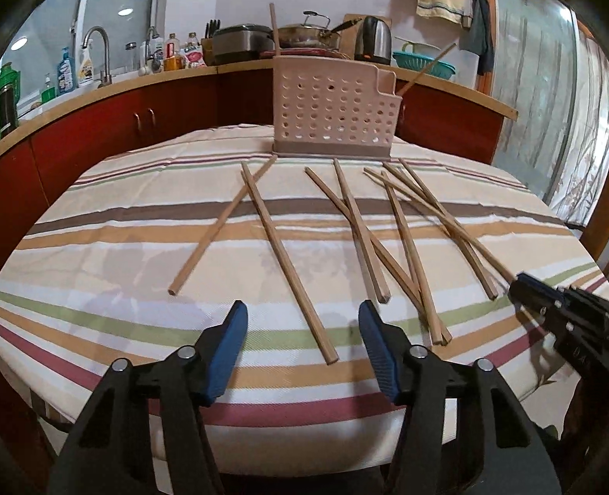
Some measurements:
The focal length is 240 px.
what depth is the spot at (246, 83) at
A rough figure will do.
0.77 metres
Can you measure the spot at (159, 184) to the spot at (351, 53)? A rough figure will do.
1.20 metres
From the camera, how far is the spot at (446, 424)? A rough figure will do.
0.08 metres
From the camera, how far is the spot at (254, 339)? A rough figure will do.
0.12 metres
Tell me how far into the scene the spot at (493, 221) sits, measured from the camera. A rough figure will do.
0.23 metres
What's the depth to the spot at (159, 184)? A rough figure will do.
0.25 metres
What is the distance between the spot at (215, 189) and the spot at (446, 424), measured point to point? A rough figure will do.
0.28 metres
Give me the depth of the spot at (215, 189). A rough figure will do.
0.24 metres
